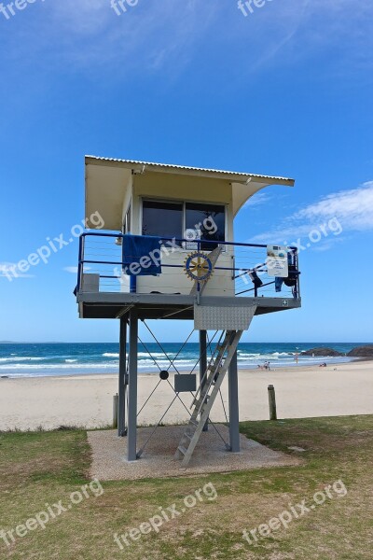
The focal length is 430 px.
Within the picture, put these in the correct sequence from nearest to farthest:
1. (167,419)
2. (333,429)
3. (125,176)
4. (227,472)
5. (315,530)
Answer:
1. (315,530)
2. (227,472)
3. (125,176)
4. (333,429)
5. (167,419)

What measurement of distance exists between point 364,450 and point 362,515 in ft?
13.6

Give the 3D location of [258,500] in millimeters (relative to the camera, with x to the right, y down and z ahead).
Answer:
(1097, 3348, 6520)

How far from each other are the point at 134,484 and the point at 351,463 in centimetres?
437

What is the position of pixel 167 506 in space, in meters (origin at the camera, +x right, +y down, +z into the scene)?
(-0.28, 3.35, 6.36)

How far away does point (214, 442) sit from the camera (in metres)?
11.0

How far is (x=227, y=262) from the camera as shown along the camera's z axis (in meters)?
9.90

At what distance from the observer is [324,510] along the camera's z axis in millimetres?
6137

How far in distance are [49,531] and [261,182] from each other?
787cm

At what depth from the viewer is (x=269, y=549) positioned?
4.97 metres

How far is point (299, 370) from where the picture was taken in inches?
1869

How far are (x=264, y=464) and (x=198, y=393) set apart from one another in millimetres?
2430

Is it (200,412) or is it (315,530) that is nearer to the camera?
(315,530)

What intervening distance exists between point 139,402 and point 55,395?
23.3 ft

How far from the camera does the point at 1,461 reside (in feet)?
30.8

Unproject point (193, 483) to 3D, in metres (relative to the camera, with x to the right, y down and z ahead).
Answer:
(0.12, 3.53, 7.44)

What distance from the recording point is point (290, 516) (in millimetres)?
5930

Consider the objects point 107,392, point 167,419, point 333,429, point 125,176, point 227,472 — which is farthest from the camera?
point 107,392

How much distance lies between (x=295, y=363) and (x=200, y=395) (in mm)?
54283

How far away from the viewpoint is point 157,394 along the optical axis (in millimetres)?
26062

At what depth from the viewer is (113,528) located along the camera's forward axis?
5.62 m

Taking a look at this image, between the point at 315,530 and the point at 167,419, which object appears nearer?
the point at 315,530

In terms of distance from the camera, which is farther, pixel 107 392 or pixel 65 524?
pixel 107 392
